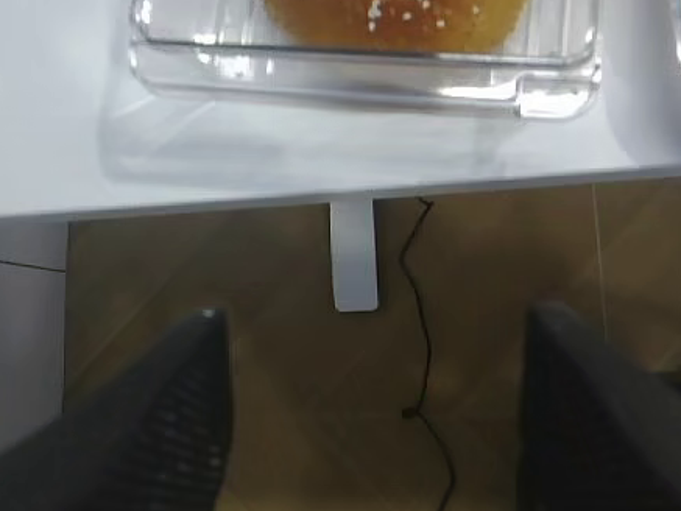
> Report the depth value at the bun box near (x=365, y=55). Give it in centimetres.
21.3 cm
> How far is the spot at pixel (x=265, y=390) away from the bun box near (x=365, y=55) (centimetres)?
95.9 cm
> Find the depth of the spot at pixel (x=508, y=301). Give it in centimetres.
107.0 cm
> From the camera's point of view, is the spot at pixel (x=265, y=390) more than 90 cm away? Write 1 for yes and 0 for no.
1
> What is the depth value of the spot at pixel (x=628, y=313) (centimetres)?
103.4 cm
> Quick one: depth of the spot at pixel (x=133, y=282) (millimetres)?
1199 mm
